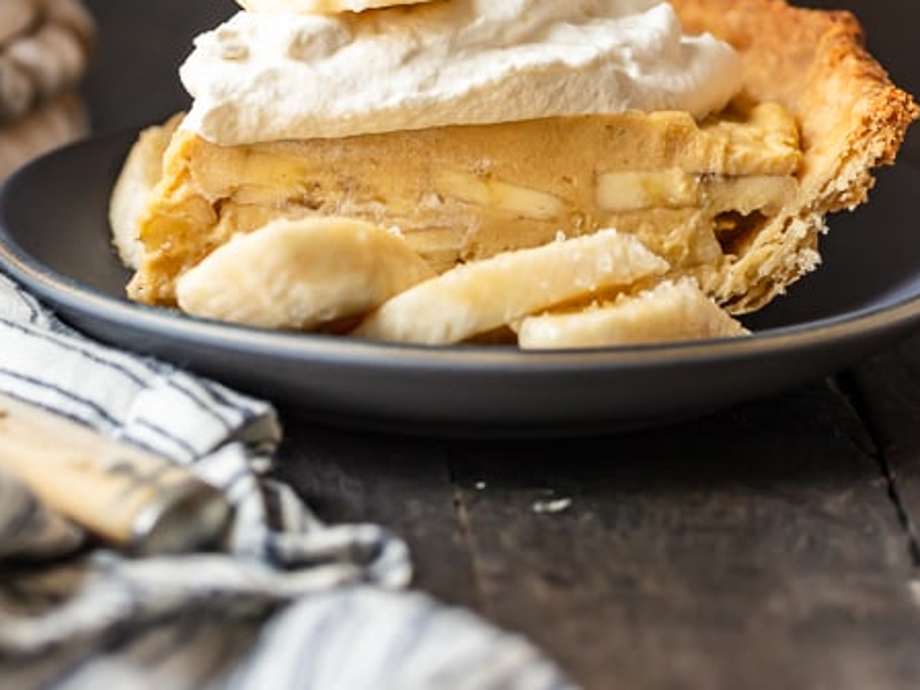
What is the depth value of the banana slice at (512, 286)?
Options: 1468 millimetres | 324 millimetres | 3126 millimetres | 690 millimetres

690 millimetres

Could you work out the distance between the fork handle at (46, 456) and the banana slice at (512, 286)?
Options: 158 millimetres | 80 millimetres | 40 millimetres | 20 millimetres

80 millimetres

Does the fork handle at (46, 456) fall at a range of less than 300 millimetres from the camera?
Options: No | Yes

No

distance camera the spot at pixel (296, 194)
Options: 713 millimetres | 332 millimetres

713 millimetres

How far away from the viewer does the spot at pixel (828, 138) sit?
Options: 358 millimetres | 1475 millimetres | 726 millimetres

726 millimetres

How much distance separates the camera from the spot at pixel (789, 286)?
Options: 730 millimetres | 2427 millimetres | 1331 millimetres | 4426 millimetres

730 millimetres

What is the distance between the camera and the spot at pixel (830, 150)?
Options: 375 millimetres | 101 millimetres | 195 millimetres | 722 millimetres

722 millimetres

